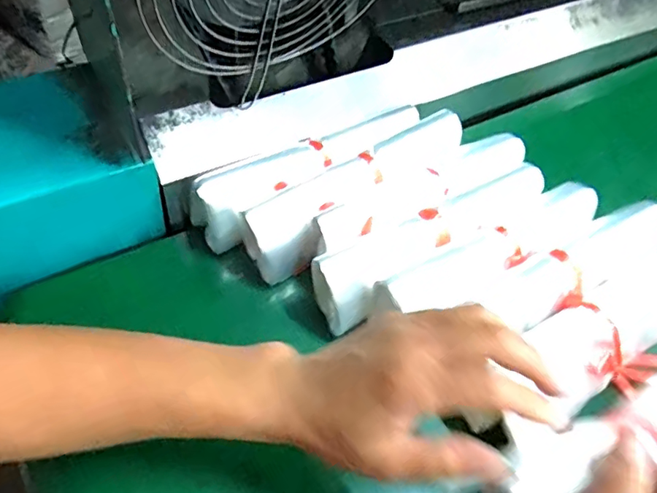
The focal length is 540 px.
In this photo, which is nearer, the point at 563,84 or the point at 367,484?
the point at 367,484

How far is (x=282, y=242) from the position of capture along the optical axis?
0.403 meters

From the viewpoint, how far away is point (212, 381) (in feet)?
0.899

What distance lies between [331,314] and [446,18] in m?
0.305

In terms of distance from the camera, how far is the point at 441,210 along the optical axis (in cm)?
40.8

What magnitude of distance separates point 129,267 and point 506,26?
1.357 ft

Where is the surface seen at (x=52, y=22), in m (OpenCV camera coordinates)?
(-0.800, -0.650, 1.554)

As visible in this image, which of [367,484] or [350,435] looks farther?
[367,484]

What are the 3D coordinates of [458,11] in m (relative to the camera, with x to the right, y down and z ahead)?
(0.123, -0.222, 0.506)

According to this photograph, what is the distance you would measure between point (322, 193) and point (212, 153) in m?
0.096

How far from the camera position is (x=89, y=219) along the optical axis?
0.402 metres

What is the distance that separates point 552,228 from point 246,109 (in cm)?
25.2

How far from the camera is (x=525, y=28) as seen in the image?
1.734ft

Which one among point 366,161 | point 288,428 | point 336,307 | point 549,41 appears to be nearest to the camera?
point 288,428

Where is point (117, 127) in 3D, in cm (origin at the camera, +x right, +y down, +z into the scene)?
(-15.1, -8.6, 38.6)

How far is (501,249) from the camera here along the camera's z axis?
1.295 ft

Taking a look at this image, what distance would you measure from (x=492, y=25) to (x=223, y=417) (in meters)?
0.438

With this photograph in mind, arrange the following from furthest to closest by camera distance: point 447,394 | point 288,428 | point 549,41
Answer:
1. point 549,41
2. point 288,428
3. point 447,394

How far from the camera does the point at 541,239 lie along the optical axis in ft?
1.319

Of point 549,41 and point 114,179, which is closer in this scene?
point 114,179

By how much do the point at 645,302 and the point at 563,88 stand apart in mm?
303

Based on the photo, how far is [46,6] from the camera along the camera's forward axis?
1484 mm

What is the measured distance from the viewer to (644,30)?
0.593 meters
